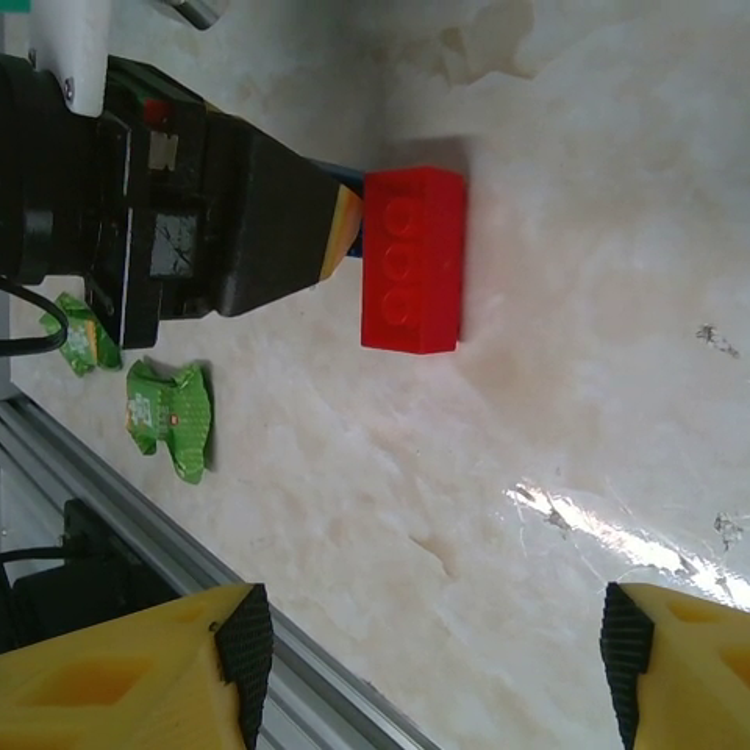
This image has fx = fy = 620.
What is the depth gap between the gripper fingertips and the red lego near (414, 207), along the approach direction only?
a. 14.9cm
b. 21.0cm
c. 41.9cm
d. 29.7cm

a.

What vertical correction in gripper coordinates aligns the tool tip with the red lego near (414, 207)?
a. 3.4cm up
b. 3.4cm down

a.

